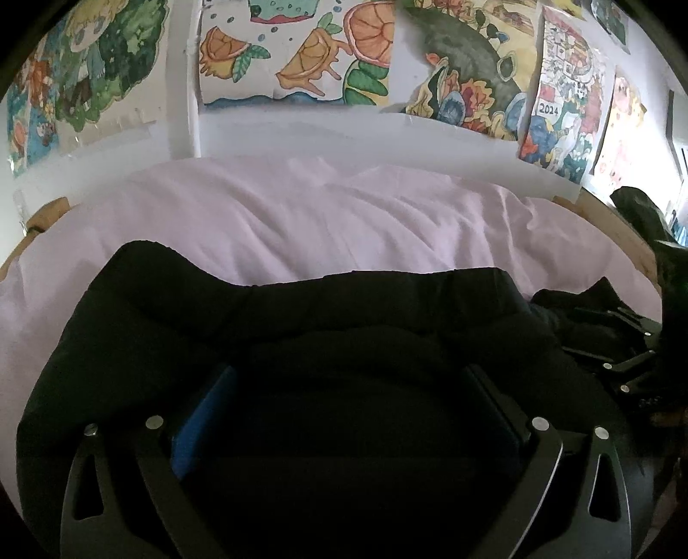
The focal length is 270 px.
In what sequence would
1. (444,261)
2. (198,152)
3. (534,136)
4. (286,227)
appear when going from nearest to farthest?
(286,227) < (444,261) < (198,152) < (534,136)

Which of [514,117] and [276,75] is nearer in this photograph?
[276,75]

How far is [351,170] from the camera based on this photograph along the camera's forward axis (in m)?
0.29

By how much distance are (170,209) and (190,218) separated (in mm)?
27

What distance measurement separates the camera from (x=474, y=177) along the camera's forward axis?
0.40 metres

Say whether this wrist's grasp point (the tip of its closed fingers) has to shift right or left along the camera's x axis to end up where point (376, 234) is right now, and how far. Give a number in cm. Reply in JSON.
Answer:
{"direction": "right", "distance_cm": 2.7}

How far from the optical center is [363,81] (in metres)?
0.28

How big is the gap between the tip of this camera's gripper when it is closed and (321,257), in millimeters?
82

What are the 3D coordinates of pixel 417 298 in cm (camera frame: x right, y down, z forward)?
(3.8, 0.5, 13.3)

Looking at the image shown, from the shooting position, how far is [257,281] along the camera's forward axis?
0.525 feet

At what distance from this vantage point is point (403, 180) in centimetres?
30.1

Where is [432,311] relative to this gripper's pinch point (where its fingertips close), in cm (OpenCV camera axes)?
(4.6, -2.3, 0.1)

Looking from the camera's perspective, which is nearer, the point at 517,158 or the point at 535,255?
the point at 535,255

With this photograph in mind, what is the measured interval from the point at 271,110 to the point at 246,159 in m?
0.10

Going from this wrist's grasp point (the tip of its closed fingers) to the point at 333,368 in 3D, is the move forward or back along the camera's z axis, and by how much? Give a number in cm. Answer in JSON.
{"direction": "back", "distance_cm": 2.4}

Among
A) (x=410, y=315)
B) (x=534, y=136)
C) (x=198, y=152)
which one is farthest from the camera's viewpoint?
(x=534, y=136)

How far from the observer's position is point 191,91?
234mm

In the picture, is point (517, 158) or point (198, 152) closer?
point (198, 152)

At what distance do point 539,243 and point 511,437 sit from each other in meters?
0.32

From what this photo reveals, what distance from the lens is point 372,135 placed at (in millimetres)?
337

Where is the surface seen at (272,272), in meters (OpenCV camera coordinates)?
(-0.047, -0.011, 0.167)

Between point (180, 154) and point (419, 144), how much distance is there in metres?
0.37

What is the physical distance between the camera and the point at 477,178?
0.40 m

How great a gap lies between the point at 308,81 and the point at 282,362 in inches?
13.46

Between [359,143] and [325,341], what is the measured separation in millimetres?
331

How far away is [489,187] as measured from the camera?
1.062 ft

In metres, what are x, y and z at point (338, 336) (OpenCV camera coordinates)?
(-0.003, 0.021, 0.115)
